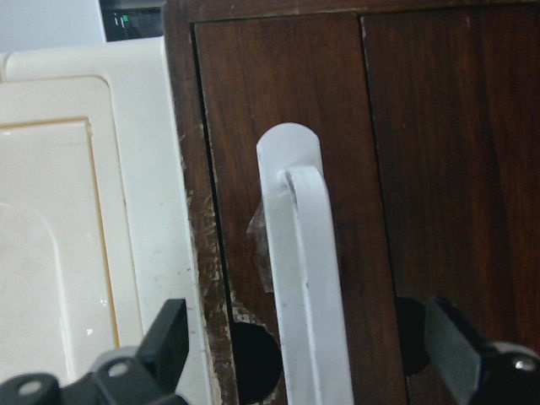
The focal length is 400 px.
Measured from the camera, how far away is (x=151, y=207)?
0.184 m

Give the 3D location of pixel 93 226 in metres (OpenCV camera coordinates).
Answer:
(-0.085, 0.012, 0.182)

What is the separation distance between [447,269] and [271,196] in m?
0.096

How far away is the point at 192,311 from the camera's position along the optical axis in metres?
0.186

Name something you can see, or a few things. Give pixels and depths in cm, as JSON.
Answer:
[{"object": "long white bar handle", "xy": [299, 253], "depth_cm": 15.1}]

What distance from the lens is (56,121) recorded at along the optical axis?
0.592 feet

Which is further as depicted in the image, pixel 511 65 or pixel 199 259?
pixel 511 65

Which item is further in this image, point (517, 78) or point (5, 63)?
point (517, 78)

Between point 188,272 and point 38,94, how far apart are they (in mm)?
107

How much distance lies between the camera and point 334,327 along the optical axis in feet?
0.495

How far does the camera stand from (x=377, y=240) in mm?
191

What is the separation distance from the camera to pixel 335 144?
188mm

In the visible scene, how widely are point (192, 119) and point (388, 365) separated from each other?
0.490 feet

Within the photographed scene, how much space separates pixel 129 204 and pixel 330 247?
96mm

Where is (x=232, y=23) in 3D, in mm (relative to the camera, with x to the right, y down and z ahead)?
(-20, -82, 183)

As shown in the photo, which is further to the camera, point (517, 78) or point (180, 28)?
point (517, 78)

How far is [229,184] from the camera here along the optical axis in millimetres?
182

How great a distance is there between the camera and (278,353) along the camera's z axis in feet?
0.602
